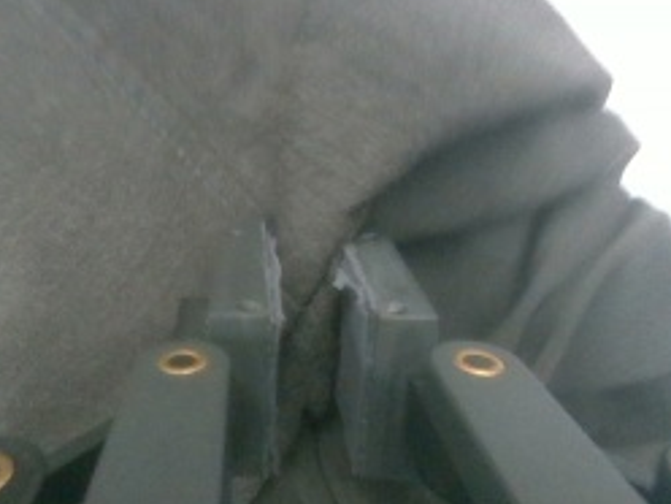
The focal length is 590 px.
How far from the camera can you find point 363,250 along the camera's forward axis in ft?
0.336

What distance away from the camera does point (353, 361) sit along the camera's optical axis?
0.088 m

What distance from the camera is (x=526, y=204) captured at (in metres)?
0.117

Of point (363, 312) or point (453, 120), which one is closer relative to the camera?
point (363, 312)

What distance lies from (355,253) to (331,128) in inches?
1.03

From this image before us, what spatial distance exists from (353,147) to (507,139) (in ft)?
0.101

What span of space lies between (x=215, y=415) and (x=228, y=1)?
91 mm

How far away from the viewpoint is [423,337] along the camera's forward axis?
0.260ft

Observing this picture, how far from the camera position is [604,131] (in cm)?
12.1

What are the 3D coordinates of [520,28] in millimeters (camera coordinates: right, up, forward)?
(34, 41, 113)

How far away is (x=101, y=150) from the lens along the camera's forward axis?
0.118 metres

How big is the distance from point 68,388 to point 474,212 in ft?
0.287

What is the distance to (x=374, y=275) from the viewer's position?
0.091 meters

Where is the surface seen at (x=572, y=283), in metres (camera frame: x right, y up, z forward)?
(0.042, -0.005, 0.113)

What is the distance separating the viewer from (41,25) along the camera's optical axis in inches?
4.64

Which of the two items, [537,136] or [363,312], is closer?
[363,312]
